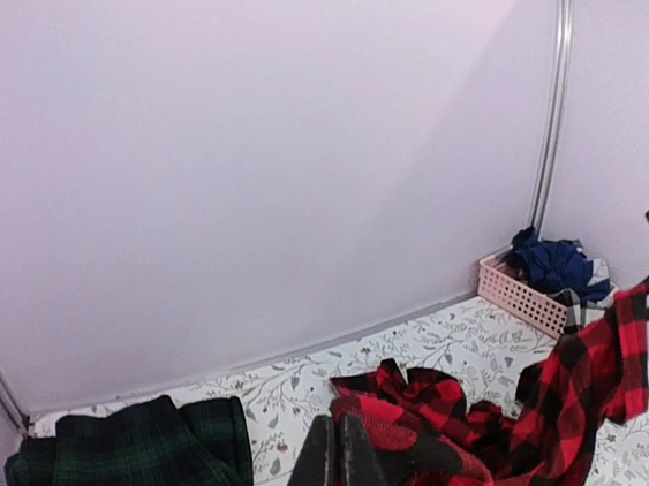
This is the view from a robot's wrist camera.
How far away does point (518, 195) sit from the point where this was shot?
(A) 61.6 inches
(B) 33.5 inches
(B)
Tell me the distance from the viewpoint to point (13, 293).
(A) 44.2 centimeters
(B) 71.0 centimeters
(A)
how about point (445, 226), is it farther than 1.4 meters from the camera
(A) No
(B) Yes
(A)
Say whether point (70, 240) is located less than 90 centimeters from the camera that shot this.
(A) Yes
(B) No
(A)
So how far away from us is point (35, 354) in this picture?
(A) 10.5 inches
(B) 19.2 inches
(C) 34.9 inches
(B)
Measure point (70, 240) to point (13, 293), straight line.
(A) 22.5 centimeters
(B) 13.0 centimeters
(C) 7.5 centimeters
(B)
